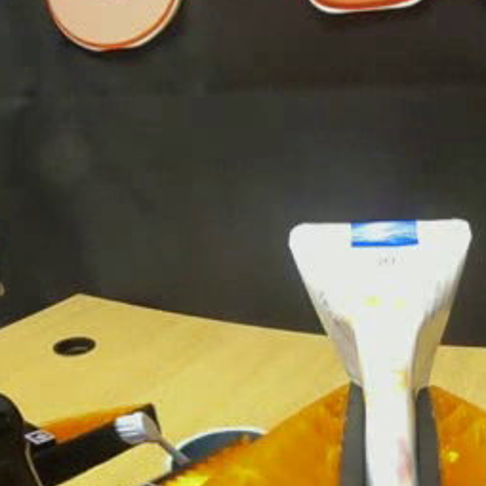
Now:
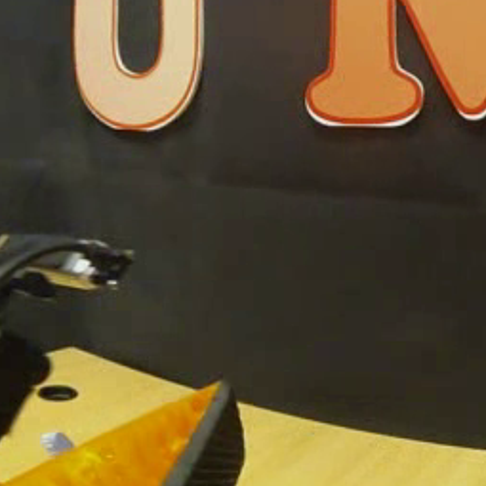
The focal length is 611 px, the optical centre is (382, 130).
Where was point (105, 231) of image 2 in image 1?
[94, 165]
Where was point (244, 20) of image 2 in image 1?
out of view
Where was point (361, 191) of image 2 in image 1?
[376, 81]
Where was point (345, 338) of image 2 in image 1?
hidden
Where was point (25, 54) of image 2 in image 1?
out of view
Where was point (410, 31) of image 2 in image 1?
out of view
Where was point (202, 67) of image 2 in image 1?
out of view
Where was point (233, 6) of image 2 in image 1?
out of view
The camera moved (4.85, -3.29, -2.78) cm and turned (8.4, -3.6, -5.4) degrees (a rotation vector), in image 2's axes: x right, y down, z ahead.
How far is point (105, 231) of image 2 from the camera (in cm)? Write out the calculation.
Same point in image 1: (94, 165)
Lens distortion: too large to triangulate
Estimated depth ≈ 73.0 cm
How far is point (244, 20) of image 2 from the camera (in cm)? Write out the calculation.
Same point in image 1: out of view, so can't triangulate
Estimated depth ≈ 60.5 cm
